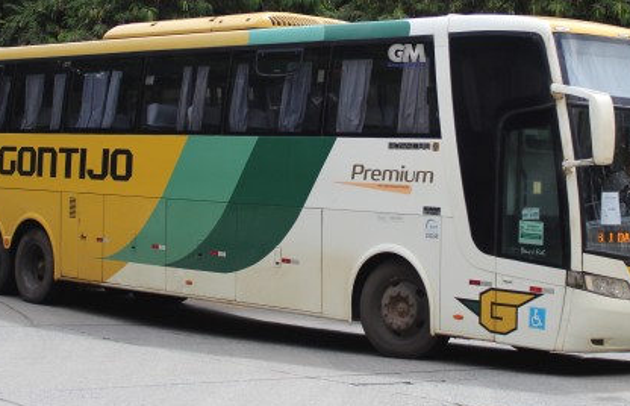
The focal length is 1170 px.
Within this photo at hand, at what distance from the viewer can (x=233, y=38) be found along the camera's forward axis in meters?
14.8

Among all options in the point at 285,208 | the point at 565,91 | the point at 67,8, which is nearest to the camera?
the point at 565,91

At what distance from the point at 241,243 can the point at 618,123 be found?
16.9 ft

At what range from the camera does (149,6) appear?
2451cm

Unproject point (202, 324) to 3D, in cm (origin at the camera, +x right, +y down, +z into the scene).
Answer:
(-162, 175, 1690)

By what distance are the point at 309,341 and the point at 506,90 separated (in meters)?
4.74

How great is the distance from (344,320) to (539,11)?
11474 millimetres

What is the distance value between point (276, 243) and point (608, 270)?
173 inches

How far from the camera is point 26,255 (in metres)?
18.1

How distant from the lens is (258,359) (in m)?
12.6

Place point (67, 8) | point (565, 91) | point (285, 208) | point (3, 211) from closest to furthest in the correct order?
point (565, 91)
point (285, 208)
point (3, 211)
point (67, 8)

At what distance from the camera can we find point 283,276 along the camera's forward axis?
14.1 metres

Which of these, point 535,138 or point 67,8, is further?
point 67,8

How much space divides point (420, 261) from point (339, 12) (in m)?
14.2

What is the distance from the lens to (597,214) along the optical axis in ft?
37.0

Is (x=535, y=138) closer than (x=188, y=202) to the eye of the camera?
Yes

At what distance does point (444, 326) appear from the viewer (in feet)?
40.2

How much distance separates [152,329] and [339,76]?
4687 mm

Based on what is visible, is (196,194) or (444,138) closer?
(444,138)

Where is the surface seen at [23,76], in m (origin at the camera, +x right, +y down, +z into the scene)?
(-4.48, -1.94, 18.03)

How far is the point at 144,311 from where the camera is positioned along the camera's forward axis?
1845cm

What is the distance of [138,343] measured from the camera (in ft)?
45.9

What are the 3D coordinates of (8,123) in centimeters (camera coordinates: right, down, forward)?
(-475, -123, 1823)
